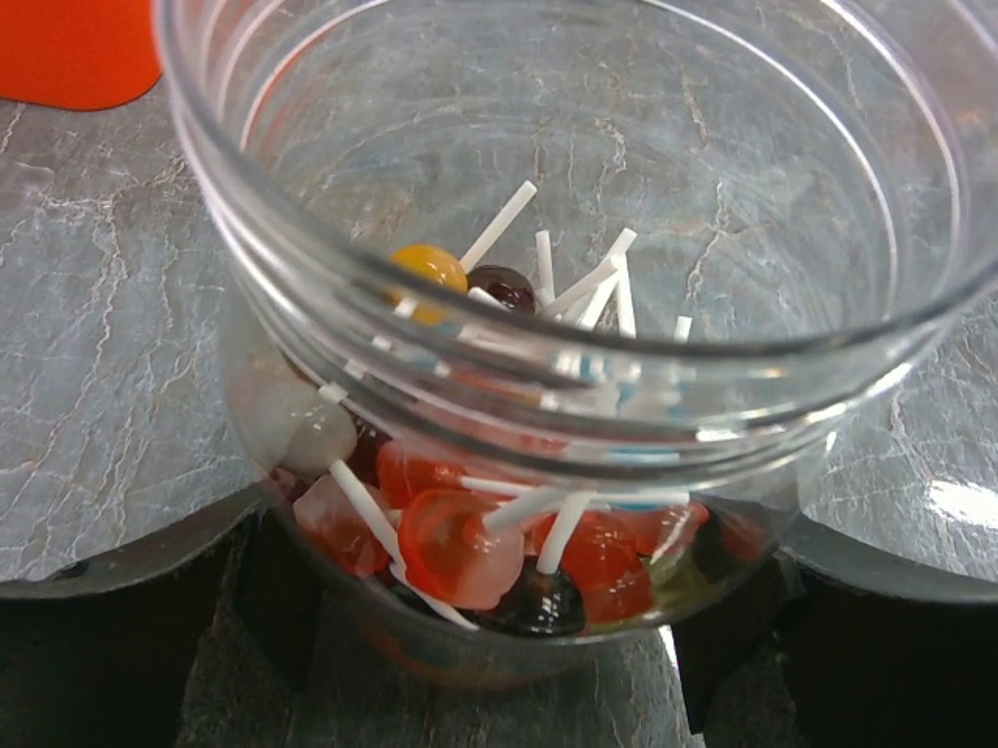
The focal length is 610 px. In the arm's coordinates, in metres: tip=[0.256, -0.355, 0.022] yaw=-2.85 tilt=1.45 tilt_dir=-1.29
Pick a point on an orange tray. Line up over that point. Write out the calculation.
Orange tray: at (70, 53)
Where the gripper would land: (497, 473)
Offset right in the image: about -0.141 m
Offset up in the image: about 0.129 m
Image right, in the arm's axes = (cos(yaw), sin(yaw)) = (cos(-2.85), sin(-2.85)) = (-0.958, -0.287)
Image up, in the arm's axes = (-sin(yaw), cos(yaw)) = (0.287, -0.958)
Move = offset right * image right + offset up * image up = -0.141 * (-0.958, -0.287) + 0.129 * (0.287, -0.958) = (0.172, -0.083) m
Target = tip + move = (0.256, -0.355) + (0.172, -0.083) = (0.428, -0.438) m
Distance to move = sqrt(0.172^2 + (-0.083)^2) = 0.191 m
Lined up to begin with (within 0.02 m)? 0.191 >= 0.02, so no
